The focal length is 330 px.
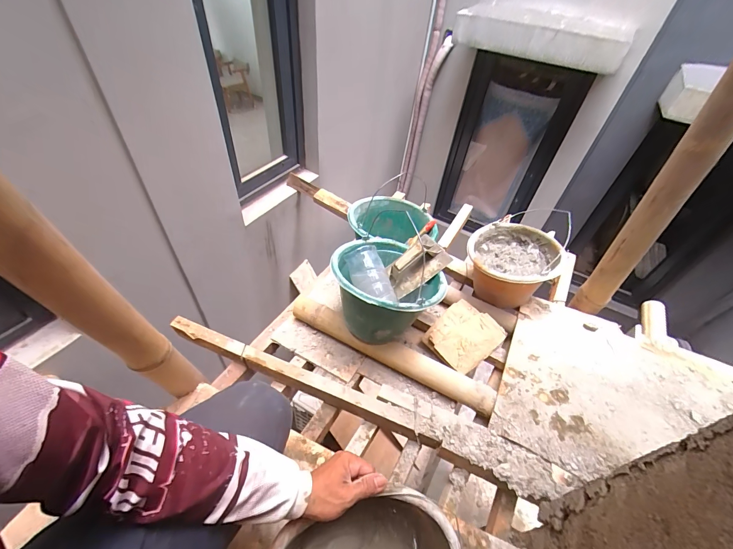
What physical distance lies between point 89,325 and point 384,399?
553 mm

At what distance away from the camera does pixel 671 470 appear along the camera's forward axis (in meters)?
0.347

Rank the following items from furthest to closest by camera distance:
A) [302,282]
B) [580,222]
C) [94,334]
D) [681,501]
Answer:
1. [580,222]
2. [302,282]
3. [94,334]
4. [681,501]

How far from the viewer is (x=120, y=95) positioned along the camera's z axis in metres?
1.040

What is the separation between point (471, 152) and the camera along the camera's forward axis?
250.6cm

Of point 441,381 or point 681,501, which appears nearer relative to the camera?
point 681,501

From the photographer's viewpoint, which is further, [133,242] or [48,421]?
[133,242]

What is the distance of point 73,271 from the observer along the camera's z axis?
1.313 feet

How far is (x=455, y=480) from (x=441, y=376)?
206 mm

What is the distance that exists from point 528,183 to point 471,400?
5.557ft

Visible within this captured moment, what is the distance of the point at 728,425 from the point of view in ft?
1.005

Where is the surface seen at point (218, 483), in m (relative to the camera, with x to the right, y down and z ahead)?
(-0.170, 0.241, 0.376)

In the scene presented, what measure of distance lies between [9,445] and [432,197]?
248.5 cm

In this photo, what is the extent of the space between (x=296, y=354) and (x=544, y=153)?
71.87 inches

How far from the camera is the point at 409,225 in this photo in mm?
1037

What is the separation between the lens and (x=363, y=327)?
2.506 feet

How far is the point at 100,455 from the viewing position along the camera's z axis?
0.308 metres

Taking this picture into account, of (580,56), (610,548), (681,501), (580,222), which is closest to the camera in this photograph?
(681,501)

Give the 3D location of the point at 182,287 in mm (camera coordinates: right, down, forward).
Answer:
(-614, 44, 1086)

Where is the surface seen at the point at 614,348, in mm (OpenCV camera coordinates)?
(638, 191, 840)

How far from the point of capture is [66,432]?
284 millimetres

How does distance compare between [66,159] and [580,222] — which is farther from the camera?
[580,222]

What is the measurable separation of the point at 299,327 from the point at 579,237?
6.367 feet
